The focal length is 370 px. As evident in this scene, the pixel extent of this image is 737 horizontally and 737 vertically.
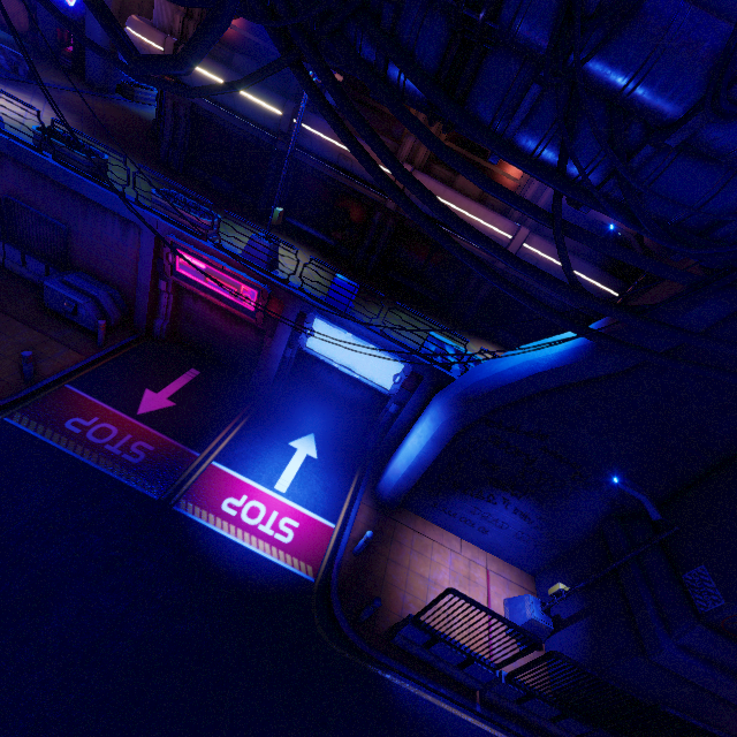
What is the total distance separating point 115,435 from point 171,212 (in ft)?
23.5

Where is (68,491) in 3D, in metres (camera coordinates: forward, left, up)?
(9.27, 7.54, -3.08)

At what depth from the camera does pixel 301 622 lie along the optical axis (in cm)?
917

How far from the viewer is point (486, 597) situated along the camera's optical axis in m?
11.7

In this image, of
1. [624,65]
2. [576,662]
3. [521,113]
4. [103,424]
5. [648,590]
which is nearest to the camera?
[624,65]

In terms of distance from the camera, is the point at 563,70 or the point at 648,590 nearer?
the point at 563,70

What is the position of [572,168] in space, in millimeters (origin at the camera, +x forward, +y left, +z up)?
(5125, -2843, 2779)

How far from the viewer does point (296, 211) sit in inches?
673

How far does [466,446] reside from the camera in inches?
437

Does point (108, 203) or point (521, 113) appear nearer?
point (521, 113)

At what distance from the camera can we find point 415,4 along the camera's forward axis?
452 cm

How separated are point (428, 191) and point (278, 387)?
10.8 meters

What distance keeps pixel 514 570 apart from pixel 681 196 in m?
12.4

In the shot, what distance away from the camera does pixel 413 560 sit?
1159 cm

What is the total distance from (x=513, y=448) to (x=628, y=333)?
14.0 ft

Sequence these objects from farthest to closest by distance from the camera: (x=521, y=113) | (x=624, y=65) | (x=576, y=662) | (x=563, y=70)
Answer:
(x=576, y=662) → (x=521, y=113) → (x=563, y=70) → (x=624, y=65)

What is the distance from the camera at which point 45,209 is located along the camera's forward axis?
1299 centimetres

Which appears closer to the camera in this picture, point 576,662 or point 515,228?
point 576,662

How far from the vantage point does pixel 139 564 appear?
870 centimetres

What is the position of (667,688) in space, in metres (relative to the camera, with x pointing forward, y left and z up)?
(8.87, -7.19, -7.69)

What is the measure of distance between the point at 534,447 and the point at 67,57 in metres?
33.4

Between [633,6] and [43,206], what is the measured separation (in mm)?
17070

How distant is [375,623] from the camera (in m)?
9.70
